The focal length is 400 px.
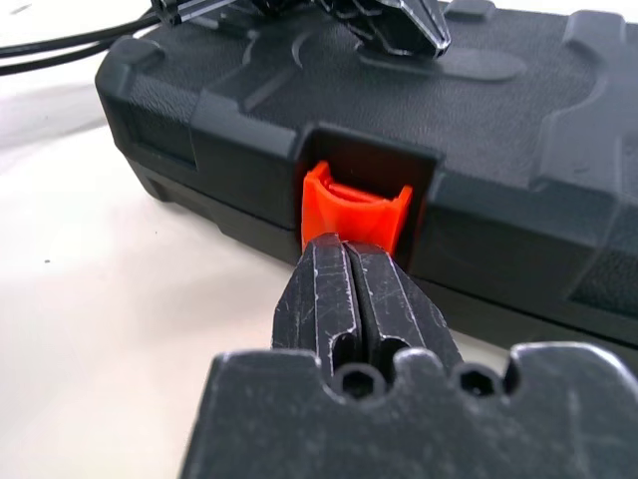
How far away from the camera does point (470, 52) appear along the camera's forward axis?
0.135m

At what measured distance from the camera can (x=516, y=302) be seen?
0.101m

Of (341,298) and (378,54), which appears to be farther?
(378,54)

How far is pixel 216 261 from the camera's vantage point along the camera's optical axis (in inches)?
5.94

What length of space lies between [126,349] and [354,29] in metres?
0.133

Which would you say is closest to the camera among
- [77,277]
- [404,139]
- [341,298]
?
[341,298]

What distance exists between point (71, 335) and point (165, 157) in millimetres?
70

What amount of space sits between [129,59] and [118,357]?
0.332 ft

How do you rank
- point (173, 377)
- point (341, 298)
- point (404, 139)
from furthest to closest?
point (173, 377) > point (404, 139) > point (341, 298)

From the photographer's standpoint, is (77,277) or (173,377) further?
(77,277)

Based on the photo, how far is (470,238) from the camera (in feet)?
0.311

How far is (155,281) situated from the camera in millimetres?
146

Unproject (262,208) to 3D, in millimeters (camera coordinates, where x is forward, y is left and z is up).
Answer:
(125, 17, 9)

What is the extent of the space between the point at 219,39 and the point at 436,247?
0.114m

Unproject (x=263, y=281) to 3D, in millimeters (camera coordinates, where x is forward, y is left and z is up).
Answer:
(144, 19, -17)

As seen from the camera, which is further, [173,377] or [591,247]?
[173,377]

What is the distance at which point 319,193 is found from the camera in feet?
0.337

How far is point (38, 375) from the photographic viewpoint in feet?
0.409

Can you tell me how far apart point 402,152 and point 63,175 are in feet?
0.559

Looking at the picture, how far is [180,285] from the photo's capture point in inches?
5.69

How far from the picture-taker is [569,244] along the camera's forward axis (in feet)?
0.277

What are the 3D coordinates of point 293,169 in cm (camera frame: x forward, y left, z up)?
(10.7, 0.6, 1.8)

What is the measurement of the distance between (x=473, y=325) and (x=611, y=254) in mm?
44
